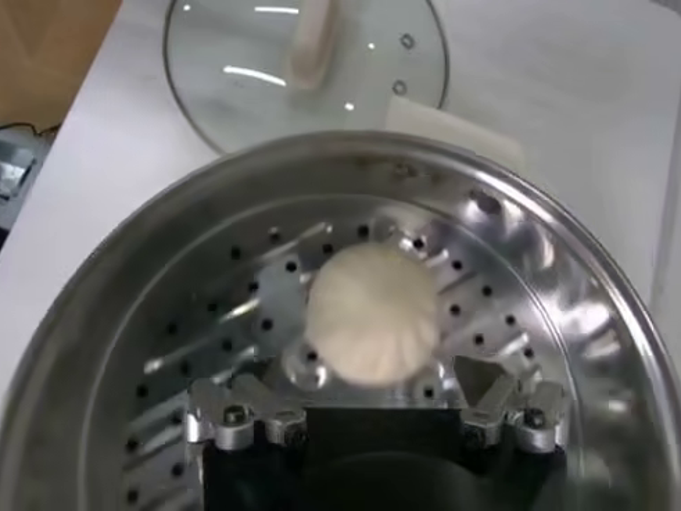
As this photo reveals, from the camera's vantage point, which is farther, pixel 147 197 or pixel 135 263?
pixel 147 197

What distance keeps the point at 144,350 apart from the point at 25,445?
73mm

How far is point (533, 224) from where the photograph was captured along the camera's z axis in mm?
225

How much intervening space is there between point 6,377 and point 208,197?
29.8cm

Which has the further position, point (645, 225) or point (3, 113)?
point (3, 113)

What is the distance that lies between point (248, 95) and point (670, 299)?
0.46m

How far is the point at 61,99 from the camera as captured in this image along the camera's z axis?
1.20 m

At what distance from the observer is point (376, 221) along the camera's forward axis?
0.895 feet

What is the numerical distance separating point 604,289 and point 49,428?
0.26 m

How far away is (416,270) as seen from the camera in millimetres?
247

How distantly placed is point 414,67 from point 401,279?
0.32 m

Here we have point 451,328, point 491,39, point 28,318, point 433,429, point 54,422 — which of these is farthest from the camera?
point 491,39

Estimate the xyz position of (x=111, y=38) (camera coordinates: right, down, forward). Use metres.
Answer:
(-0.222, -0.211, 0.450)

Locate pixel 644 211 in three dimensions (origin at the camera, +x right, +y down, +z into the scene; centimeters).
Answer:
(31.9, -4.6, 47.5)

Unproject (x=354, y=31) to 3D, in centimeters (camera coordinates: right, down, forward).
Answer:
(1.5, -23.2, 47.8)

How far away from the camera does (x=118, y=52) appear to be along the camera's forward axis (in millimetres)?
447

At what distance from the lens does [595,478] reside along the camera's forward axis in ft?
0.76

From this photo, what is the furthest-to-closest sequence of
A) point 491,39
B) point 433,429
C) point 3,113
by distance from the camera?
point 3,113, point 491,39, point 433,429

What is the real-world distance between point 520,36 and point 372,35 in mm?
167

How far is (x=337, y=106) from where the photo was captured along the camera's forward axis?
1.499 ft

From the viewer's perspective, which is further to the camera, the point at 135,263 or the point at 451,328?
the point at 451,328

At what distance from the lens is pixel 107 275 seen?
19.2cm

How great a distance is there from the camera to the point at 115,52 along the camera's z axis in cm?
44.7
